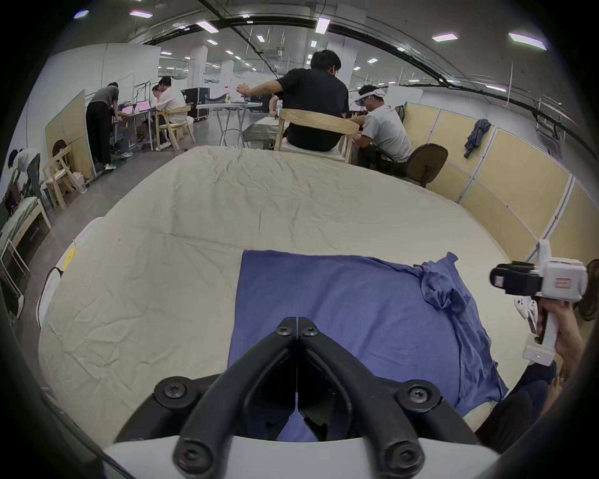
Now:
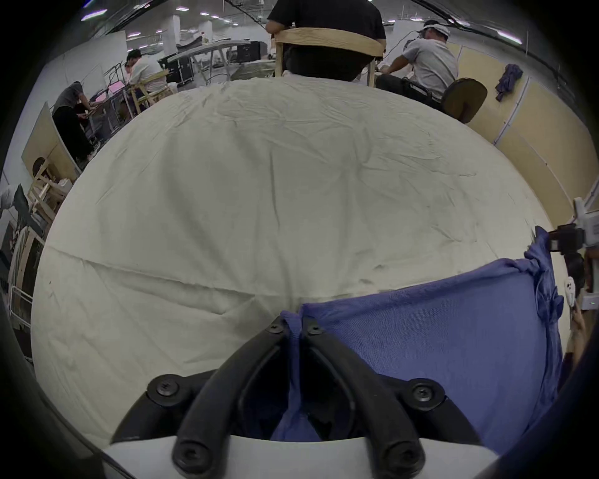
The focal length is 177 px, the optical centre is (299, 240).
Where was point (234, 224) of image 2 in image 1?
[250, 233]
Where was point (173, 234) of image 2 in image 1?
[225, 232]
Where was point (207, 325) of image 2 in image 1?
[237, 259]
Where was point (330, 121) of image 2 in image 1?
[298, 195]
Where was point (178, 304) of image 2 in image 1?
[226, 253]
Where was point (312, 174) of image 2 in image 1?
[281, 220]
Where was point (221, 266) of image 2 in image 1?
[244, 244]
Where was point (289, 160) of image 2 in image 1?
[273, 213]
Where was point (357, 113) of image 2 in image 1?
[316, 189]
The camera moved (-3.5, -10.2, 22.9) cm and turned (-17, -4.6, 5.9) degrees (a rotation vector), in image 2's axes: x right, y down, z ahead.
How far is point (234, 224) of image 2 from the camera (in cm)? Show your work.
In image 1: (250, 233)
Lens distortion: small
Corrected for the turn = (250, 233) rotated by (17, 4.6, -5.9) degrees = (260, 184)
Parallax in y = 184 - 224 = -40 px
Pixels from centre = 184 - 240 = -56 px
Depth = (focal length · move down - pixels from centre · move ahead) / parallax = (177 · (-10.2) - (-56) · 22.9) / (-40) = (-1805.4 - (-1282.4)) / (-40) = -523 / (-40) = 13.1 cm
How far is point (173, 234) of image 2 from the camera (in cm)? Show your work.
In image 1: (225, 232)
Lens distortion: too large to triangulate
Estimated depth ≈ 12.1 cm
